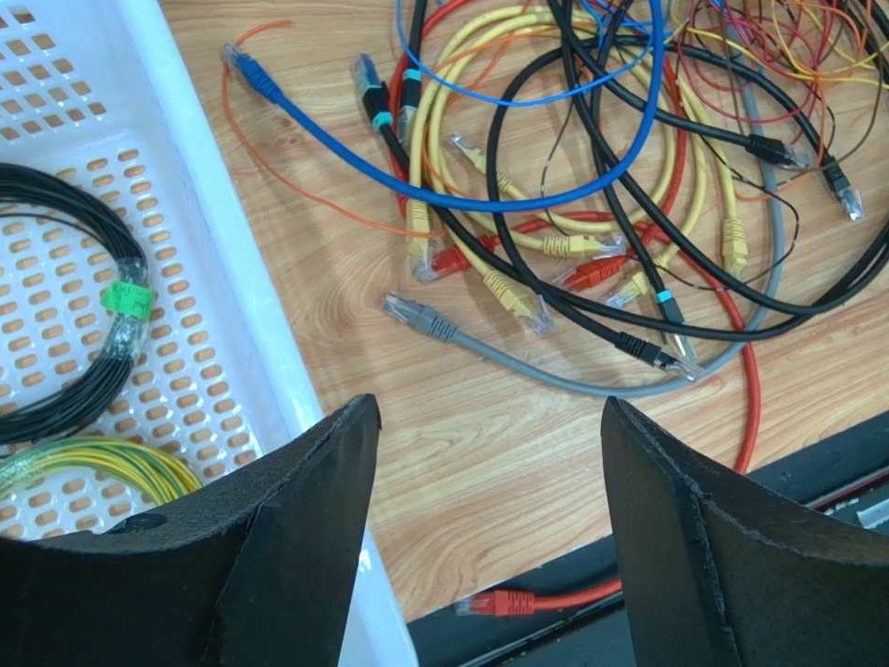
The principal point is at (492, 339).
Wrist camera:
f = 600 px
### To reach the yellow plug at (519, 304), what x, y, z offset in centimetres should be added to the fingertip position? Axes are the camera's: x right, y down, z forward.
(1.4, -3.7, 16.5)

